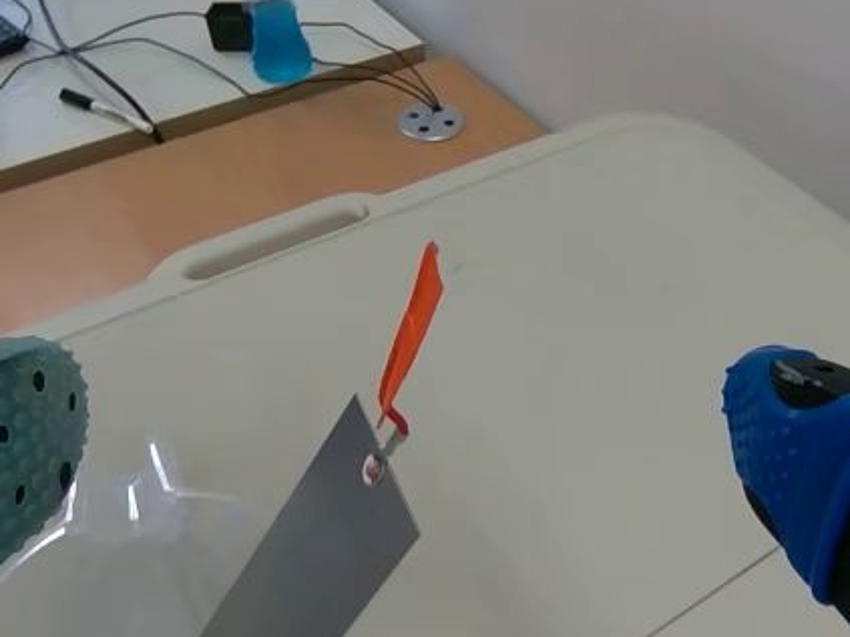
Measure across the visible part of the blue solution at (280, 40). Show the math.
Real span ≈ 5.6 cm
Endpoints: (254, 40), (304, 40)
Span in the image = 304 - 254 = 50 px
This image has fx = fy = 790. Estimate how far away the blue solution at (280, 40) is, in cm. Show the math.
Distance = focal length * real span / span in the image = 790 * 5.6 / 50 = 88.5 cm
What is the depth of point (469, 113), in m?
0.875
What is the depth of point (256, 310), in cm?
37.6
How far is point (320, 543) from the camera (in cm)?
18.4
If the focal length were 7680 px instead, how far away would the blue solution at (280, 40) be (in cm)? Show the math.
Distance = focal length * real span / span in the image = 7680 * 5.6 / 50 = 860.2 cm
